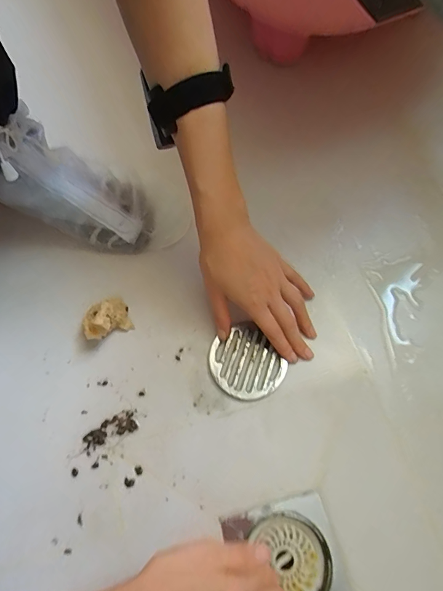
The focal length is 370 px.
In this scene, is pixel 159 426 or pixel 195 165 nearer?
pixel 195 165

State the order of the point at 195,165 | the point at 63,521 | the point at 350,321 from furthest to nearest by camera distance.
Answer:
the point at 350,321 → the point at 63,521 → the point at 195,165

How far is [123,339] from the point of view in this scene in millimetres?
405

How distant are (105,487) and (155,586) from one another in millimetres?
141

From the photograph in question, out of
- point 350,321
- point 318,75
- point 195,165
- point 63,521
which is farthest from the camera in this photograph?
point 318,75

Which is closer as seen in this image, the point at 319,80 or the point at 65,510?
the point at 65,510

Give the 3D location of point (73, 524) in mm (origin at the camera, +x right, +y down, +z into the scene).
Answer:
(-138, 214, 343)

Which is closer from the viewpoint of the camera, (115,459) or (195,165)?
(195,165)

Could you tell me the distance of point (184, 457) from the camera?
36.3 centimetres

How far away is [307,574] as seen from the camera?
1.117ft

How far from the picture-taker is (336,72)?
0.634 meters

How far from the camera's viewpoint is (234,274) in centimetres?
34.9

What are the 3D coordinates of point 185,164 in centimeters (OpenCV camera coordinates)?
(-3.1, -11.1, 31.3)

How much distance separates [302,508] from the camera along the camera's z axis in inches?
13.80

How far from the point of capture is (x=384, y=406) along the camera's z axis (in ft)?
1.255

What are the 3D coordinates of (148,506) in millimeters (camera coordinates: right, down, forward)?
(-69, 199, 348)

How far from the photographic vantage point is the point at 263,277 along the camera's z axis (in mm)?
362

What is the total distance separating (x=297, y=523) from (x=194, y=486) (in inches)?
4.15

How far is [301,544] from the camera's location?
34.9cm

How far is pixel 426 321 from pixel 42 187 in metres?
0.452

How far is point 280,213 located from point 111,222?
21.53 inches

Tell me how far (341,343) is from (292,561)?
215mm

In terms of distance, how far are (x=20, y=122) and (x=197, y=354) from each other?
0.283 metres
